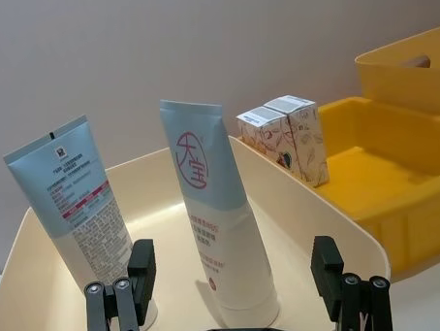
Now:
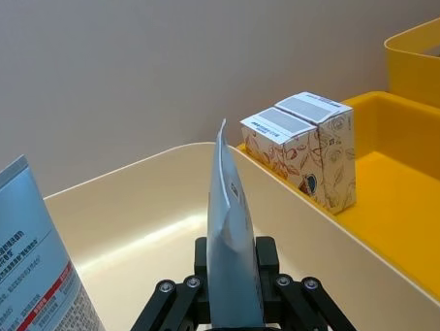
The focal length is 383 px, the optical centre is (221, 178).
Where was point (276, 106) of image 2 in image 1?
[264, 105]
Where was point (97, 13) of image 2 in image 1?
[135, 42]
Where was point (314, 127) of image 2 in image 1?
[284, 116]
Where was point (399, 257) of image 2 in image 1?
[353, 213]
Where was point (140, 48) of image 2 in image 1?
[164, 65]
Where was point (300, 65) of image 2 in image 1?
[289, 77]
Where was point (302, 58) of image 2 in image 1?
[290, 72]
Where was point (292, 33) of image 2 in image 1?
[279, 53]
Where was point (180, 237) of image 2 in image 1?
hidden
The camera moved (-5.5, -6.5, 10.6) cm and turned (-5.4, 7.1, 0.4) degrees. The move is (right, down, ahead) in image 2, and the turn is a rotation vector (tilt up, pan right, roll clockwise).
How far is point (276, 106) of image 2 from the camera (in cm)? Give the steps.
Same point in image 1: (264, 105)
Lens distortion: small
With the camera's turn undone = (264, 105) rotated by (5.4, -7.1, -0.4) degrees = (216, 67)
Shift in x = 216 - 276 = -60 px
Pixels from centre = 216 - 221 = -5 px
Depth = (focal length * move right - pixels from centre * move ahead) / shift = (383 * (-5.5) - (-5) * 10.6) / (-60) = (-2106.5 - (-53)) / (-60) = -2053.5 / (-60) = 34.2 cm
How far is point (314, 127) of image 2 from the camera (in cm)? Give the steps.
Same point in image 1: (284, 116)
Lens distortion: small
With the camera's turn undone = (284, 116) rotated by (5.4, -7.1, -0.4) degrees = (236, 79)
Shift in x = 236 - 314 = -78 px
Pixels from centre = 236 - 221 = 15 px
Depth = (focal length * move right - pixels from centre * move ahead) / shift = (383 * (-5.5) - 15 * 10.6) / (-78) = (-2106.5 - 159) / (-78) = -2265.5 / (-78) = 29.0 cm
